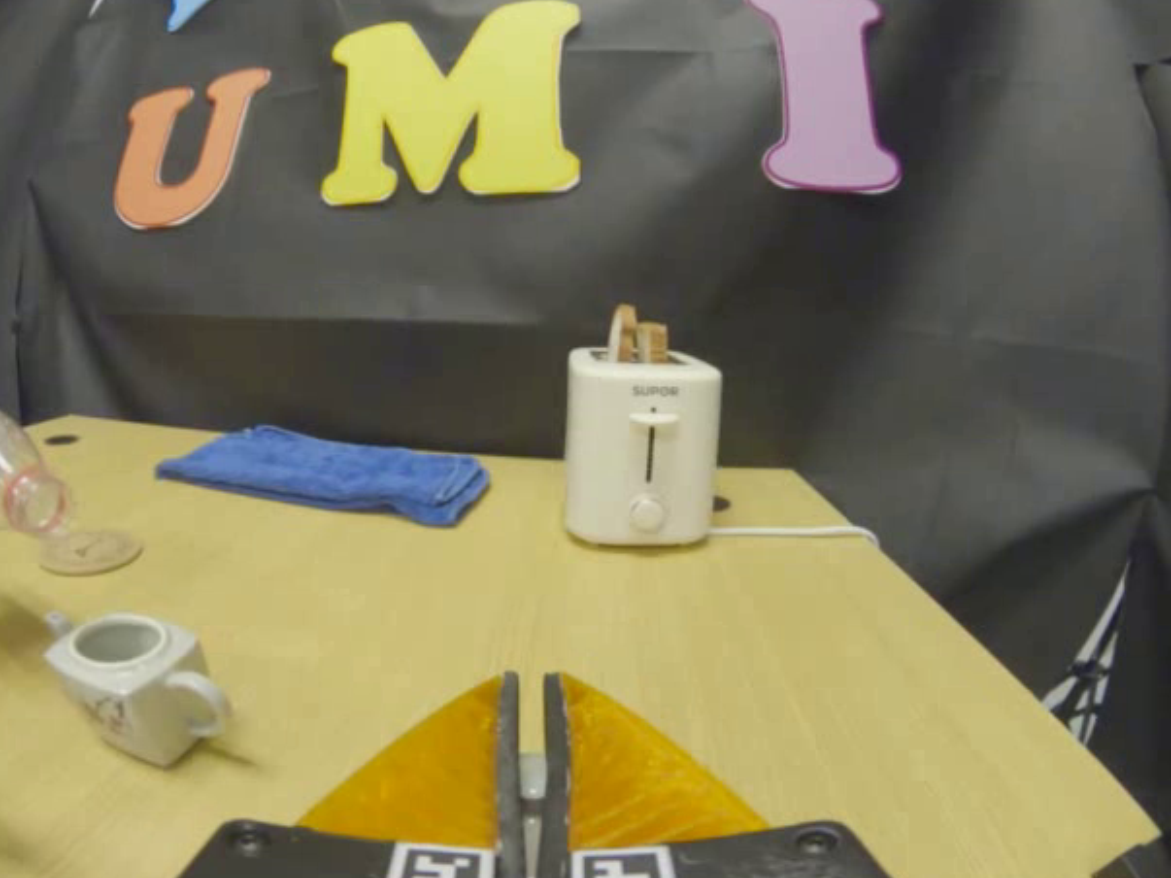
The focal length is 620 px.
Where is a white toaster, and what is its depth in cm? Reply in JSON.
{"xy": [643, 405], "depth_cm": 48.6}
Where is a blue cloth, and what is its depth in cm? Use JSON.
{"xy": [265, 463], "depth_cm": 63.8}
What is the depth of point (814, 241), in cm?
62.1
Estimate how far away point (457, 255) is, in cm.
74.1
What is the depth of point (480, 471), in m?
0.699
